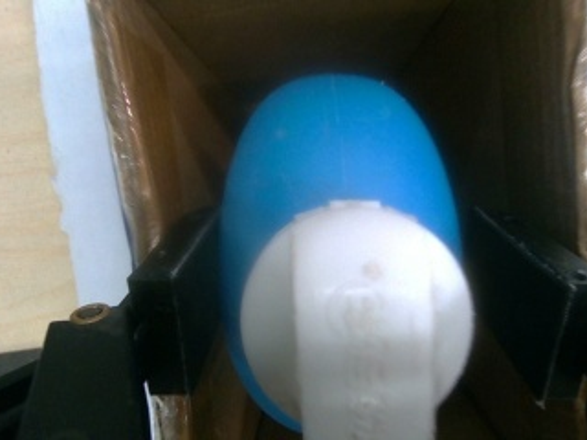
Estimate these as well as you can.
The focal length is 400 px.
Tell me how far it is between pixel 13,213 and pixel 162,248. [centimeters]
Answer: 26.7
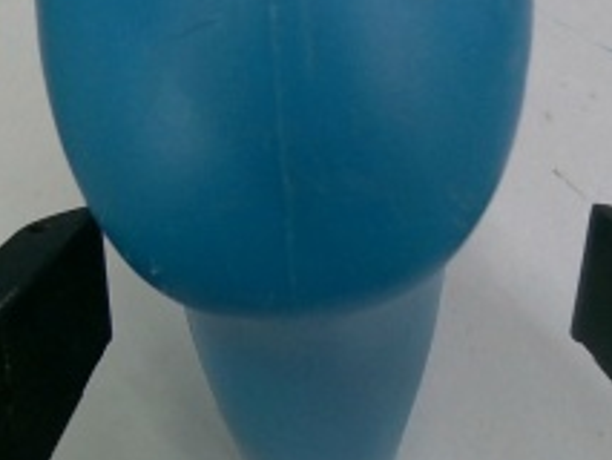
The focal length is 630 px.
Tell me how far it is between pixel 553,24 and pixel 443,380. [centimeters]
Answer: 17.0
